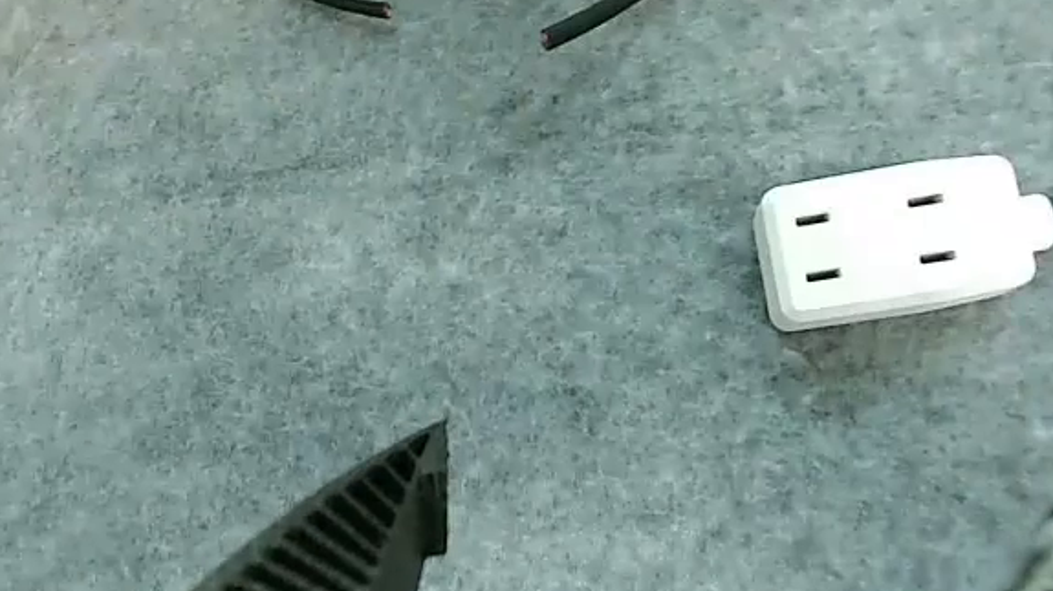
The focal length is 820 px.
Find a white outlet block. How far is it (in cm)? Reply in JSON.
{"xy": [898, 238], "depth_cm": 16.6}
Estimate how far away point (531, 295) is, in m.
0.21
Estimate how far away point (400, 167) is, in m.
0.22
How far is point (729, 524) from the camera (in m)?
0.18
